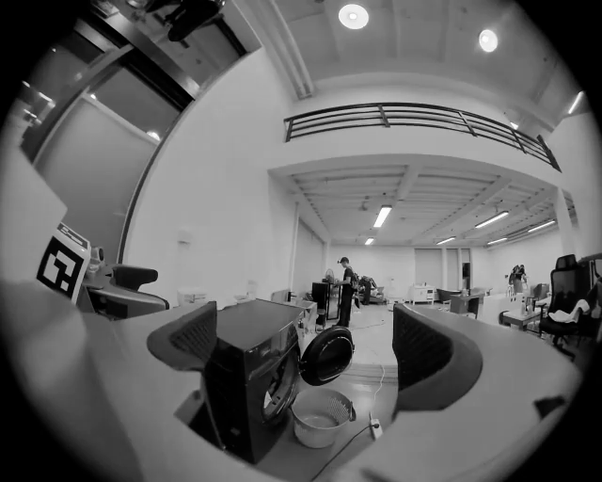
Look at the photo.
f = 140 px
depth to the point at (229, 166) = 123 cm
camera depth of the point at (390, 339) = 228 cm
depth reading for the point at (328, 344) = 81 cm
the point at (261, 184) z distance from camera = 174 cm
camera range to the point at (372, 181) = 221 cm
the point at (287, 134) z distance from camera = 210 cm
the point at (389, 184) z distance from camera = 221 cm
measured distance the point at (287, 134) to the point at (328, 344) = 284 cm
